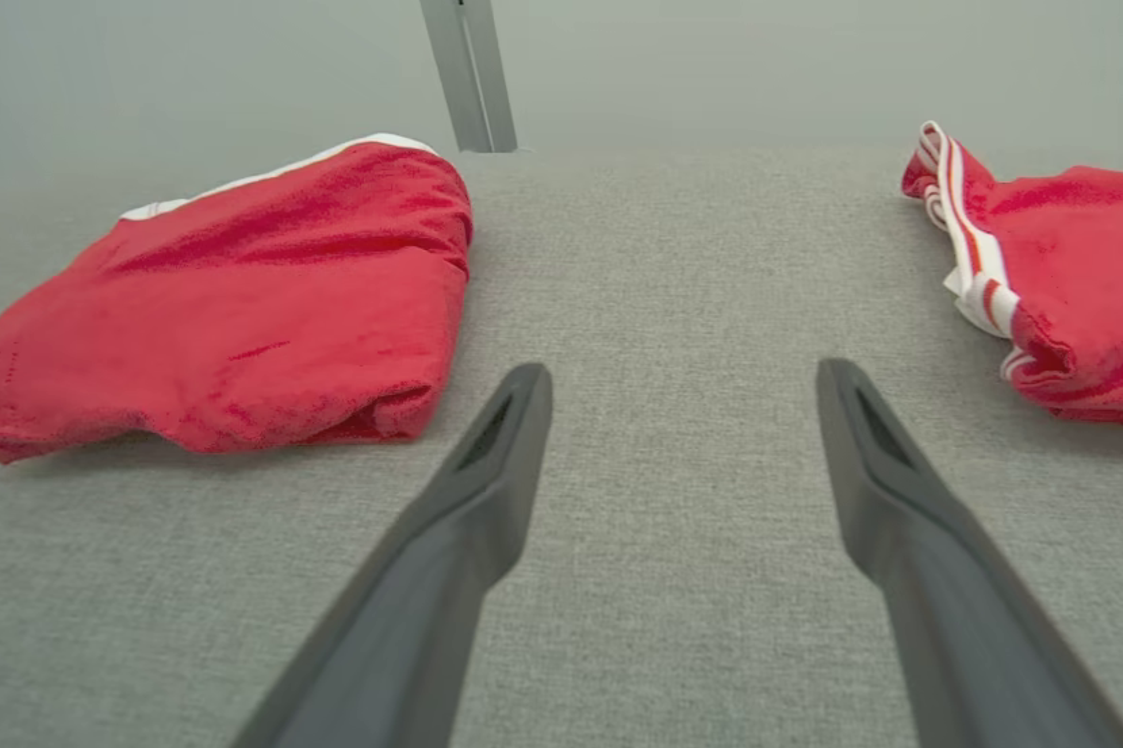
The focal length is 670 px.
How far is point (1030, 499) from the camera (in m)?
0.204
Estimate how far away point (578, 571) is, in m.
0.193
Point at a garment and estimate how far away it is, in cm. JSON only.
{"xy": [246, 325], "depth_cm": 23.9}
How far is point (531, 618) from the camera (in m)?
0.183
